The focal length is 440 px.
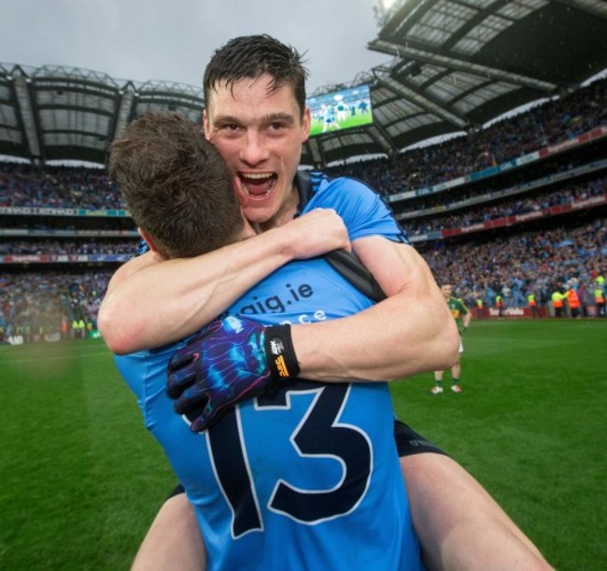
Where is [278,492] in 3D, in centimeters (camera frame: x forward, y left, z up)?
(118, 7, -56)

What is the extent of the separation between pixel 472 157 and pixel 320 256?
1711 inches

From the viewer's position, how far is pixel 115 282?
1.53m

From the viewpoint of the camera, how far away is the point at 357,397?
125cm

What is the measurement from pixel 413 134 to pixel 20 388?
3983 centimetres

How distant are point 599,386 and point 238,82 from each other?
8.30m

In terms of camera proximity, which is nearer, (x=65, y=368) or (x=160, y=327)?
(x=160, y=327)

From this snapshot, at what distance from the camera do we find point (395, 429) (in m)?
2.05

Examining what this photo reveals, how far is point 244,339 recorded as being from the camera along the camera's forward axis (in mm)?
1195

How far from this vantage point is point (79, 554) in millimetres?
3287

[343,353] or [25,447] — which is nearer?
[343,353]

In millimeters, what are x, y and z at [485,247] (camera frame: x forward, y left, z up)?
(38000, -15808, 3332)

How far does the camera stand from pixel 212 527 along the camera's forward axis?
4.51ft

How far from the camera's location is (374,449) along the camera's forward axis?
1.25 m

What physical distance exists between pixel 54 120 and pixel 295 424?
39491 millimetres

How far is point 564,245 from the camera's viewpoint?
31.2 m

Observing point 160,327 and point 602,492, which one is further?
point 602,492

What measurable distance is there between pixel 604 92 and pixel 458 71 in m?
11.4

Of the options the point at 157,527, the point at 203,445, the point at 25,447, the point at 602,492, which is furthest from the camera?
the point at 25,447

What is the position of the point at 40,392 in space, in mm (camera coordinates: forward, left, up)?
(9773, 5884, -2404)

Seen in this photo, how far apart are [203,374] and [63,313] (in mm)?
34346

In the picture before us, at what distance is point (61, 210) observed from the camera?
41.1 m

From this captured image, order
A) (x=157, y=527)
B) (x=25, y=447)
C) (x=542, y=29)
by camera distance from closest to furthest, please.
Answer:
1. (x=157, y=527)
2. (x=25, y=447)
3. (x=542, y=29)
